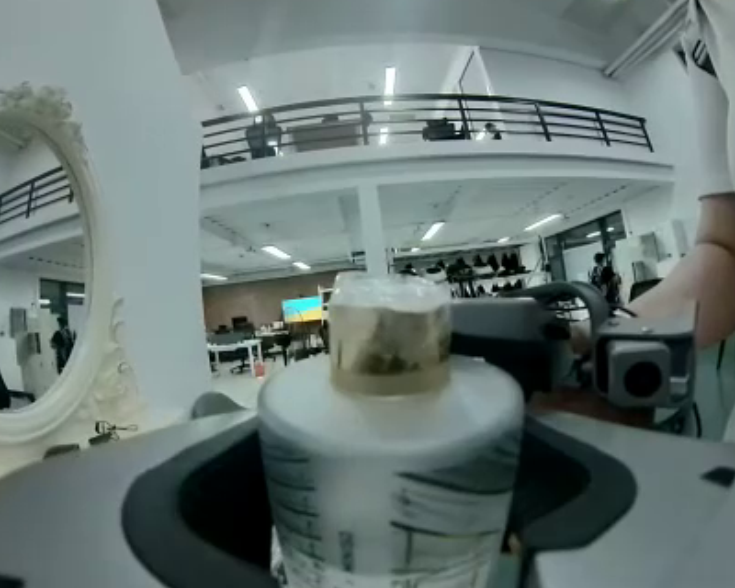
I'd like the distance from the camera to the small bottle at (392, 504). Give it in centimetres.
6 centimeters.

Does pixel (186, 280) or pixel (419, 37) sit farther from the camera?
Pixel (419, 37).

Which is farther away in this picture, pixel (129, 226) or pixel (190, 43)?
Pixel (190, 43).

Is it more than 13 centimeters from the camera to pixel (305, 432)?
No.

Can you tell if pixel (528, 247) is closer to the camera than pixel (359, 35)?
No.

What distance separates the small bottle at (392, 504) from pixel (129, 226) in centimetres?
94 centimeters.

